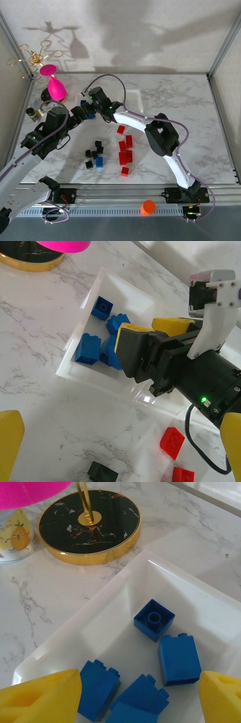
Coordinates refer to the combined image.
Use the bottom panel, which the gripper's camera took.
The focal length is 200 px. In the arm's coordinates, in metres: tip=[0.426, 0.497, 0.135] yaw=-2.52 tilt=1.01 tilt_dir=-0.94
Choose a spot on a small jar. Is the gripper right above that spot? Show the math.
Small jar: at (6, 536)
Spot straight below the gripper: (140, 702)
Gap right in the image ≈ -0.173 m
Gap up in the image ≈ 0.188 m
Image right, in the arm's axes = (cos(yaw), sin(yaw)) = (cos(-2.52), sin(-2.52)) = (-0.813, -0.582)
Image up, in the arm's axes = (-sin(yaw), cos(yaw)) = (0.582, -0.813)
Move = gap right * image right + gap up * image up = -0.173 * (-0.813, -0.582) + 0.188 * (0.582, -0.813) = (0.250, -0.052) m
Goal = tip + move = (0.426, 0.497) + (0.250, -0.052) = (0.676, 0.445) m
Length of the move = sqrt(0.250^2 + (-0.052)^2) = 0.255 m
Lined up (within 0.02 m)? 0.255 >= 0.02, so no
